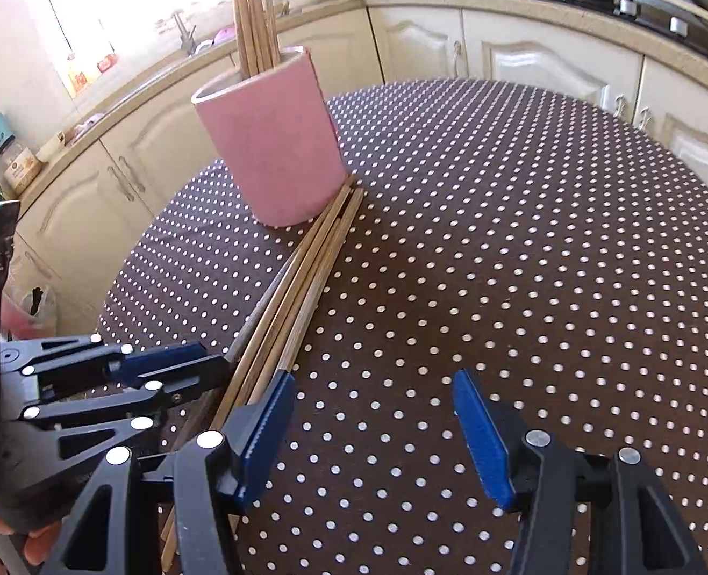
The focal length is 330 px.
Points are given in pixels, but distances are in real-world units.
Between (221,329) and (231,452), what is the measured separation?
0.433 feet

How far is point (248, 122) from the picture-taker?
165 millimetres

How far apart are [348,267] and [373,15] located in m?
0.952

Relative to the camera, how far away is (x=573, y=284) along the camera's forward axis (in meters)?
0.149

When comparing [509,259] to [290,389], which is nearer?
[290,389]

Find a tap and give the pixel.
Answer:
[184,29]

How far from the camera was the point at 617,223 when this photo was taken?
0.162m

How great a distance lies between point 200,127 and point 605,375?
0.970 meters

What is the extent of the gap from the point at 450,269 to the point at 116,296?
0.923ft

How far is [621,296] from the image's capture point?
0.449ft

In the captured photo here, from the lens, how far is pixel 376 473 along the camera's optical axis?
0.408ft

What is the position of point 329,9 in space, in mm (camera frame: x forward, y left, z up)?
(683, 85, 779)

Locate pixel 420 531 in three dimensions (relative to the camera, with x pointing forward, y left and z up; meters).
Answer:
(0.105, -0.025, -0.099)

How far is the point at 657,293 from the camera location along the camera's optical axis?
129 mm

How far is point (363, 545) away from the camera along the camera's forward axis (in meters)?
0.107

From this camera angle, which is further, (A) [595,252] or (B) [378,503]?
(A) [595,252]

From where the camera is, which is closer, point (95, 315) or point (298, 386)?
point (298, 386)

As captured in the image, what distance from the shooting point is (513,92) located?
11.28 inches

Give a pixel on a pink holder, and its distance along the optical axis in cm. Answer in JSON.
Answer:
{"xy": [272, 137], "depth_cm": 17.4}
